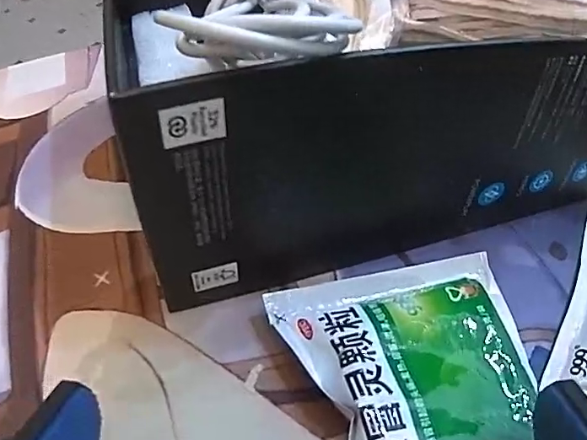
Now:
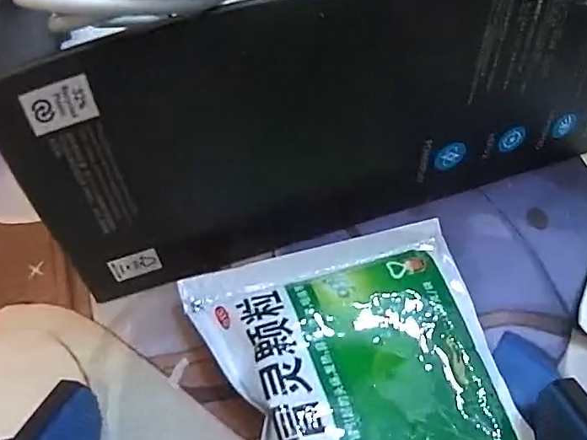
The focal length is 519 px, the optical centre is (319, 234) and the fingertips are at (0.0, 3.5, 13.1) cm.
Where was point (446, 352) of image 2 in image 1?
[498, 365]
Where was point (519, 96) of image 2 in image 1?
[551, 145]
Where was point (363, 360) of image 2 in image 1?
[432, 368]
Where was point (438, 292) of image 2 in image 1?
[489, 314]
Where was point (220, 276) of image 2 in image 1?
[299, 291]
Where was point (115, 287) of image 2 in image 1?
[191, 297]
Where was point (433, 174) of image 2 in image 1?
[475, 209]
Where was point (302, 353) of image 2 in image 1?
[381, 361]
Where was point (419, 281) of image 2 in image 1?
[473, 304]
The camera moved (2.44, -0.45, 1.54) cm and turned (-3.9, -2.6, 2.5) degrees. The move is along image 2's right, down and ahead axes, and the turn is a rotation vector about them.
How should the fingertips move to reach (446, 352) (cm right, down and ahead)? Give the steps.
In image 1: (498, 365)
Lens distortion: too large to triangulate
Depth by eye ≈ 11.6 cm
Right of the camera ≈ 3.0 cm
Down from the camera ≈ 2.8 cm
From the fingertips = (right, down, depth) - fingertips = (3.0, 2.8, 11.6) - (0.0, 3.5, 13.1) = (3.0, -0.7, -1.5) cm
Would the fingertips close on that exact spot? maybe
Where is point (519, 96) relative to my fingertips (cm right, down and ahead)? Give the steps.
In image 1: (551, 145)
Lens distortion: too large to triangulate
Depth by eye ≈ 12.7 cm
Right of the camera ≈ 5.3 cm
Down from the camera ≈ -3.7 cm
From the fingertips = (right, down, depth) - fingertips = (5.3, -3.7, 12.7) - (0.0, 3.5, 13.1) = (5.3, -7.2, -0.4) cm
Would the fingertips close on that exact spot? no
